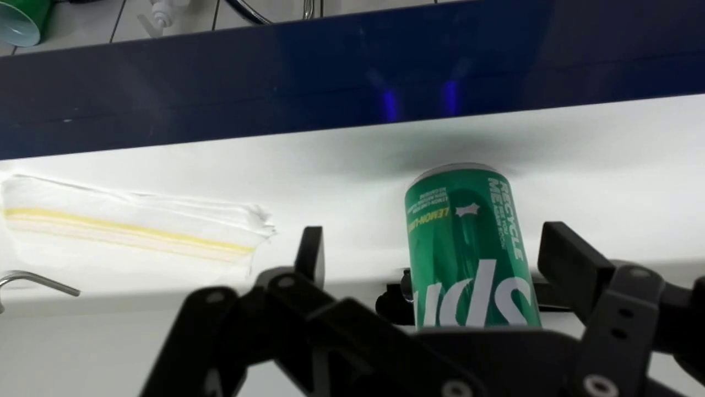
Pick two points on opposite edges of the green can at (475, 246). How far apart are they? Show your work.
True size ~ 5.3 cm
Edge pixels: (410, 252), (522, 242)
Size in the image = sqrt((522 - 410)**2 + (252 - 242)**2) = 112 px
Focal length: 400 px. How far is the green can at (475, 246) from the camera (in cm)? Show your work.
Distance from the camera = focal length * true size / size in the image = 400 * 5.3 / 112 = 18.9 cm
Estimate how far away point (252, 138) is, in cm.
18.3
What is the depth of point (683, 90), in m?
0.17
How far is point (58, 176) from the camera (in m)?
0.21
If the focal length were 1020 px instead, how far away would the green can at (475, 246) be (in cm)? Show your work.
Distance from the camera = focal length * true size / size in the image = 1020 * 5.3 / 112 = 48.3 cm
